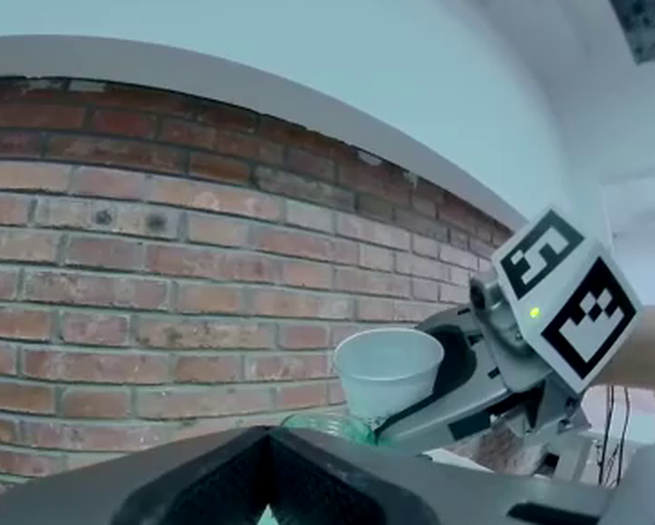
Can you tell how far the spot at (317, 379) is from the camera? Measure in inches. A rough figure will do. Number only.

19

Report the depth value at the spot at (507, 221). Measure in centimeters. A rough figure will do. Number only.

92

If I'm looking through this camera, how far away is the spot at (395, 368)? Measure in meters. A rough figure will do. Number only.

0.21

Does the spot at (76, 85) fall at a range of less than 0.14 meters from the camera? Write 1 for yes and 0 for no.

0

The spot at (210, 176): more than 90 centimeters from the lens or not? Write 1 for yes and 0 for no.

0

